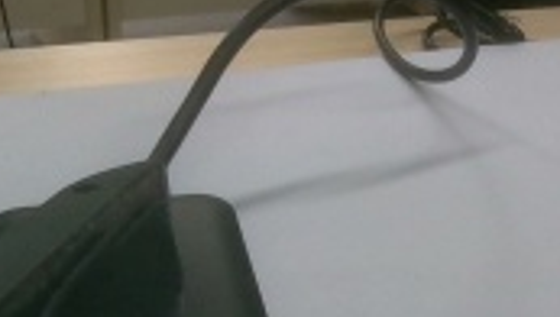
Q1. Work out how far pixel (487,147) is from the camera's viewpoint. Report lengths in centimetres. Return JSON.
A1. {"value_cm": 34.8}

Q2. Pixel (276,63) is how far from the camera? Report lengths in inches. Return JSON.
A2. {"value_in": 18.0}

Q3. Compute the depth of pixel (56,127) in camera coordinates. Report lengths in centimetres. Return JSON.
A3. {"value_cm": 33.8}

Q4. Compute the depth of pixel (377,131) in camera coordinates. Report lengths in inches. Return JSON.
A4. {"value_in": 13.9}

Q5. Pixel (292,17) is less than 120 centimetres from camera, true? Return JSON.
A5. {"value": false}

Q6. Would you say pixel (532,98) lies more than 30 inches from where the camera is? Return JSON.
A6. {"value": false}

